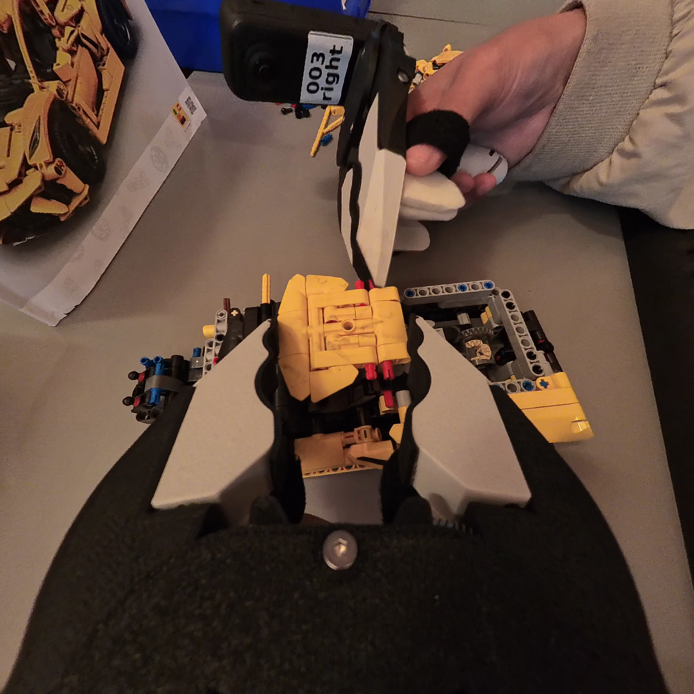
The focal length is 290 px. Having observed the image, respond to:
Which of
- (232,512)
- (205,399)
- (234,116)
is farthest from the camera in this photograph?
(234,116)

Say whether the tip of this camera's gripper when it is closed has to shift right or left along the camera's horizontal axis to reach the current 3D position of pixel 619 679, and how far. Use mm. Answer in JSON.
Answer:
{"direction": "right", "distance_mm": 36}

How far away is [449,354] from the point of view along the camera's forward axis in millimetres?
106

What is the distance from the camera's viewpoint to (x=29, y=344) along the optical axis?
8.35 inches

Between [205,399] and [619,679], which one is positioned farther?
[205,399]

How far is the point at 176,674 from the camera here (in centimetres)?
3.8

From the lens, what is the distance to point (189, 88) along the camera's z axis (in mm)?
292

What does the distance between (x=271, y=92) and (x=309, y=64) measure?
1.14 inches

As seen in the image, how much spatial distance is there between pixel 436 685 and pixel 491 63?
237 millimetres

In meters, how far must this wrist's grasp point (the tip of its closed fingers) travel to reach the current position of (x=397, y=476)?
0.094

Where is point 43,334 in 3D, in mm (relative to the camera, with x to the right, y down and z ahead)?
(-225, -9, 215)

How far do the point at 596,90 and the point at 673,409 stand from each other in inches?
7.99

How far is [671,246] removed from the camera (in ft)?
0.728

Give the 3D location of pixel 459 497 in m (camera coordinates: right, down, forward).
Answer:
(0.024, 0.032, 0.063)

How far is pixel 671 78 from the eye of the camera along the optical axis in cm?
16.9

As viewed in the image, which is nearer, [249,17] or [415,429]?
[415,429]

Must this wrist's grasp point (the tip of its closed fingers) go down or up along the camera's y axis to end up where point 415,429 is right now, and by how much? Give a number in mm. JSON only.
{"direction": "down", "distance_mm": 36}

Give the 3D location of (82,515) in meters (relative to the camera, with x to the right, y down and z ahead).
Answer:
(-0.053, 0.034, 0.058)

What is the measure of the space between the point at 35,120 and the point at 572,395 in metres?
0.354

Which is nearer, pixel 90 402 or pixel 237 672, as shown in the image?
pixel 237 672

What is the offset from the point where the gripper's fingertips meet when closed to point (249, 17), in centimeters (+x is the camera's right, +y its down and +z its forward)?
(-5.2, -16.2, 0.3)

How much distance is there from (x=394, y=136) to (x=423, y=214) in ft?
0.131

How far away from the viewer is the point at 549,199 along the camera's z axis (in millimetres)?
268

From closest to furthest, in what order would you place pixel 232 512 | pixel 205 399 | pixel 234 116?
pixel 232 512, pixel 205 399, pixel 234 116

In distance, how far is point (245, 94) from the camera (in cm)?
18.6

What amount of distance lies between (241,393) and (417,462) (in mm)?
54

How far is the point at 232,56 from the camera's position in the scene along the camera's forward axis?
0.167 m
